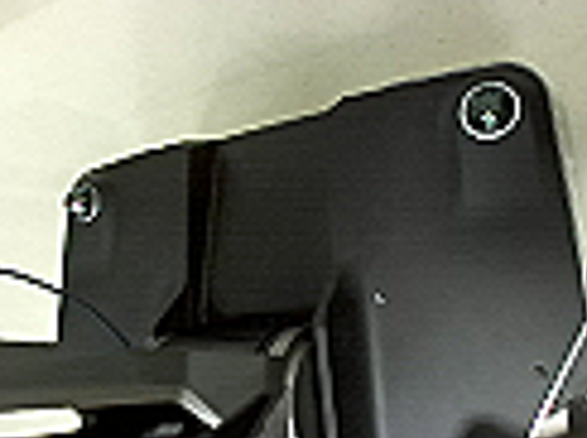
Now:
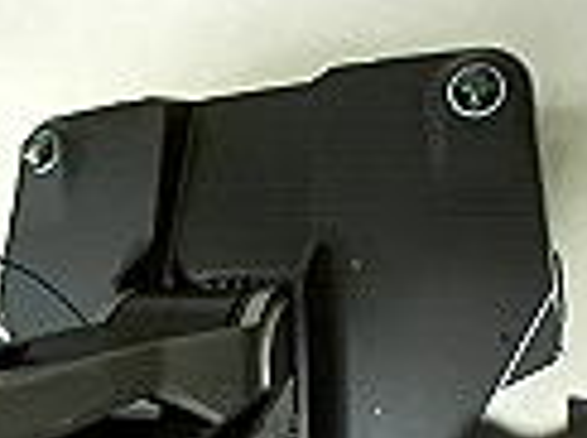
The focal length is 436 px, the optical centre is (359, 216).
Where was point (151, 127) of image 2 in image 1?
[177, 172]
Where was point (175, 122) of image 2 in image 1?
[198, 165]
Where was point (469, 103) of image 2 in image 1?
[484, 125]
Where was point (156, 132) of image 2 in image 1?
[182, 176]
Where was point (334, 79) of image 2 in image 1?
[348, 108]
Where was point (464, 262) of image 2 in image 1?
[491, 292]
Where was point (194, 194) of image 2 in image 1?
[223, 233]
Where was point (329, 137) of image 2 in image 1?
[345, 170]
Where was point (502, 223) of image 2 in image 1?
[529, 249]
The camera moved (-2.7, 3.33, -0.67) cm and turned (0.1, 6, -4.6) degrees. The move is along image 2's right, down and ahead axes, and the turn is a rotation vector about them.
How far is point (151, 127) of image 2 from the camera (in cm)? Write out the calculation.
Match in image 1: (177, 172)
Lens distortion: small
With the camera's turn undone = (177, 172) rotated by (-0.1, -6, 4.6) degrees = (125, 153)
Parallax in x = 125 - 151 = -26 px
Pixels from centre = 125 - 359 = -234 px
Depth = (focal length · move right - pixels from centre · move ahead) / parallax = (436 · (-2.7) - (-234) · (-0.67)) / (-26) = (-1177.2 - 156.78) / (-26) = -1333.98 / (-26) = 51.3 cm
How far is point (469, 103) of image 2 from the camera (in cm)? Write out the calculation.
Match in image 1: (484, 125)
Lens distortion: small
With the camera's turn undone = (484, 125) rotated by (-0.1, -6, 4.6) degrees = (442, 136)
Parallax in y = 136 - 103 = 33 px
Pixels from centre = 136 - 216 = -80 px
Depth = (focal length · move down - pixels from centre · move ahead) / parallax = (436 · 3.33 - (-80) · (-0.67)) / 33 = (1451.88 - 53.6) / 33 = 1398.28 / 33 = 42.4 cm
